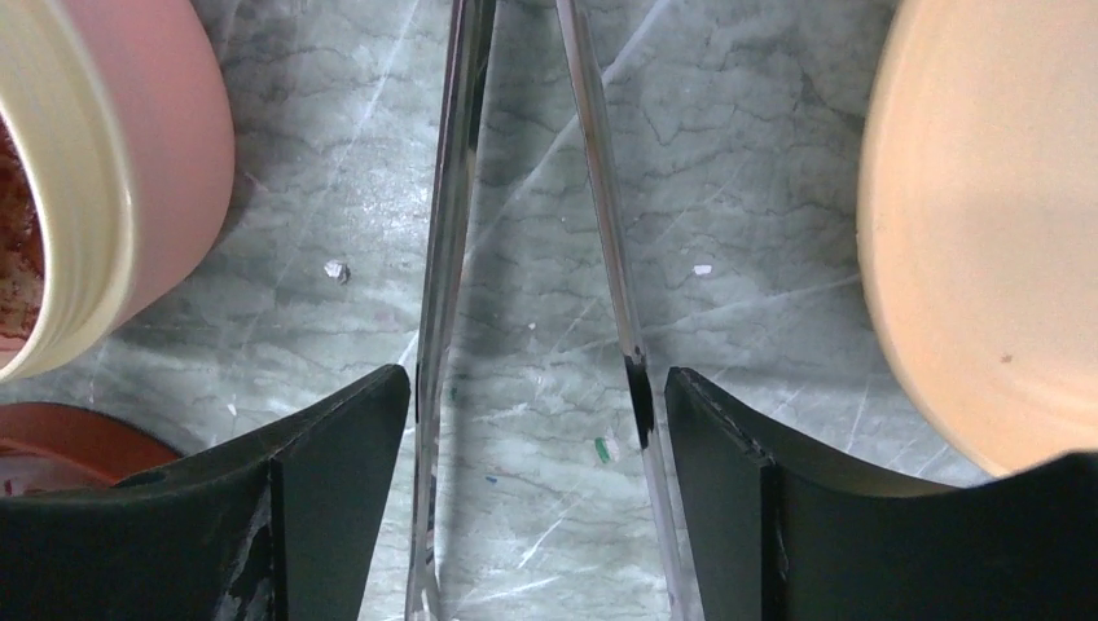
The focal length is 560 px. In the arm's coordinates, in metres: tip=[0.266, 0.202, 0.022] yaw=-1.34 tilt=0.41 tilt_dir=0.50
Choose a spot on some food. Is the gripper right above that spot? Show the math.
Food: pixel (21, 233)
Spot straight below the gripper: (544, 352)
Error right in the picture ≈ -0.102 m
Error up in the picture ≈ 0.046 m
Picture right, in the arm's axes = (cos(yaw), sin(yaw)) = (cos(-1.34), sin(-1.34)) = (0.229, -0.973)
Picture up, in the arm's axes = (-sin(yaw), cos(yaw)) = (0.973, 0.229)
Move = error right * picture right + error up * picture up = -0.102 * (0.229, -0.973) + 0.046 * (0.973, 0.229) = (0.021, 0.110) m
Goal = tip + move = (0.266, 0.202) + (0.021, 0.110) = (0.287, 0.312) m
Distance to move = sqrt(0.021^2 + 0.110^2) = 0.112 m
Lined up (within 0.02 m)? 0.112 >= 0.02, so no
